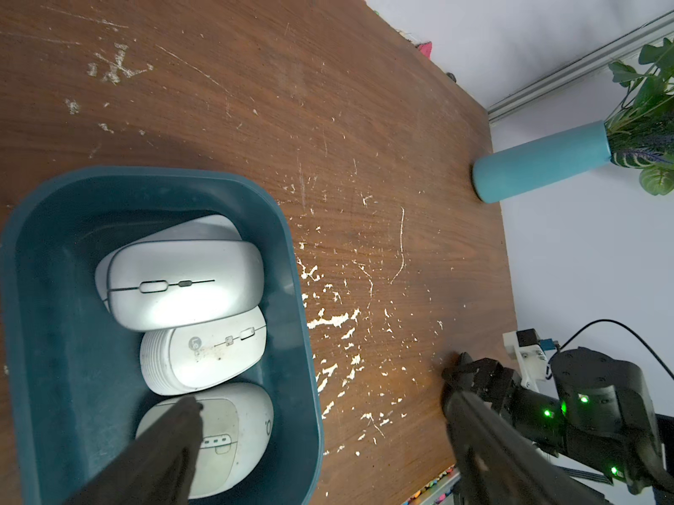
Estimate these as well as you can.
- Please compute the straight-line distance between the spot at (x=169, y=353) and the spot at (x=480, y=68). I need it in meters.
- 0.793m.
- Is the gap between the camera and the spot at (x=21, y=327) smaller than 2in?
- No.
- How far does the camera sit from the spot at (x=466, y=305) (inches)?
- 21.4in.
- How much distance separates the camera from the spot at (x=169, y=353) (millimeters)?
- 192mm.
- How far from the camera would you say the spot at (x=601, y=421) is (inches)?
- 11.4in.
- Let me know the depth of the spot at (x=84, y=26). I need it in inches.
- 8.1in.
